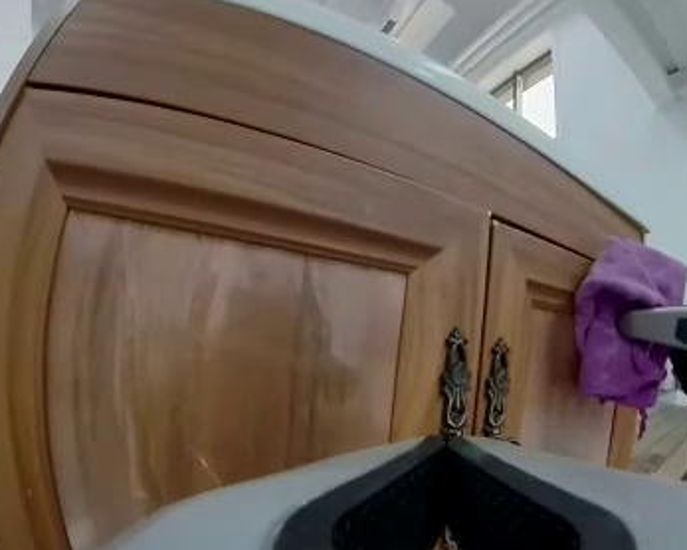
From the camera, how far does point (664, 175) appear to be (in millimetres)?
1400

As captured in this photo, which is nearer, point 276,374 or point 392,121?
point 276,374

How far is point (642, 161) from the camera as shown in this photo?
5.204ft

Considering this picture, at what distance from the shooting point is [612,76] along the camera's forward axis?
1862 millimetres

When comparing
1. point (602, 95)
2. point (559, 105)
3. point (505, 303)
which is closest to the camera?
point (505, 303)

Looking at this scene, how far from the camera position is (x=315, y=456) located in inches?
5.52

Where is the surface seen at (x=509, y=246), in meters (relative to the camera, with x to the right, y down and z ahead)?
(0.110, -0.021, 0.180)

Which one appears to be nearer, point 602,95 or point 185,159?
point 185,159

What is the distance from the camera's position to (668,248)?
133.4cm

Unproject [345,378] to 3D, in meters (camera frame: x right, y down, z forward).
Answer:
(-0.001, 0.052, 0.149)

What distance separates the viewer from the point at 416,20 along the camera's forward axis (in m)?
3.773

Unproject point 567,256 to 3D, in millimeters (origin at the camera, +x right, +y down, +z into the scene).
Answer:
(181, -18, 200)

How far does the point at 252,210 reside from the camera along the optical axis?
14.0 cm

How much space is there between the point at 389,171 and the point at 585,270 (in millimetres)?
200

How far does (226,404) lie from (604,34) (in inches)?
108.77

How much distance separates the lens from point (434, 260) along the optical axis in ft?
0.534

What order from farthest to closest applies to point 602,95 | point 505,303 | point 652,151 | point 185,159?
point 602,95 > point 652,151 > point 505,303 > point 185,159

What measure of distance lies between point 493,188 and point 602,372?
0.177 m

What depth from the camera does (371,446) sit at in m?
0.147

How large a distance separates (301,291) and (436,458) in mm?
95

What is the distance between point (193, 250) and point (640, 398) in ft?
1.040

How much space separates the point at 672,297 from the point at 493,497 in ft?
0.794
